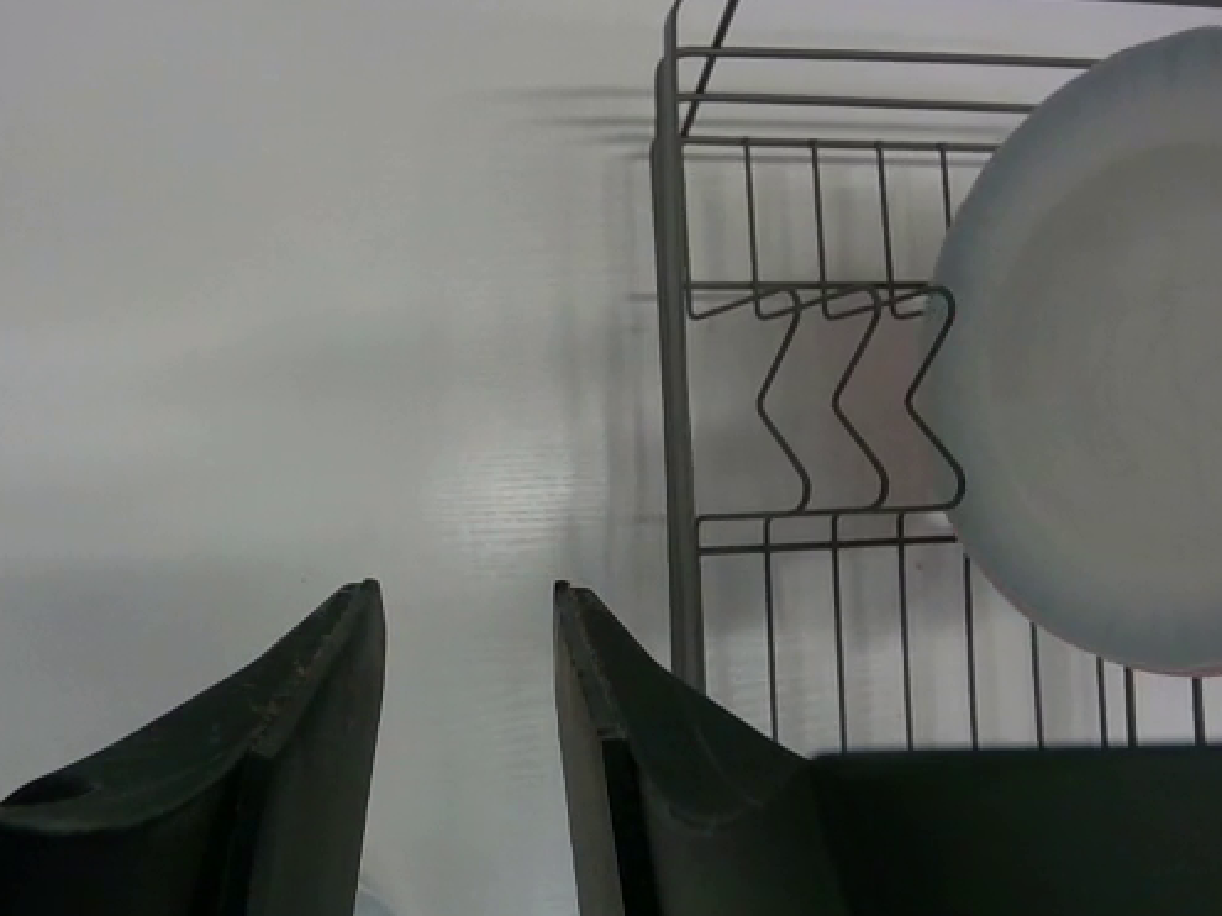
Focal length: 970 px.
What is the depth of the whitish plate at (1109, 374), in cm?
32.0
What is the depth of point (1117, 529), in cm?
32.4
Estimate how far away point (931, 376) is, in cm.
35.4
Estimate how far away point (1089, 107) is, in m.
0.310
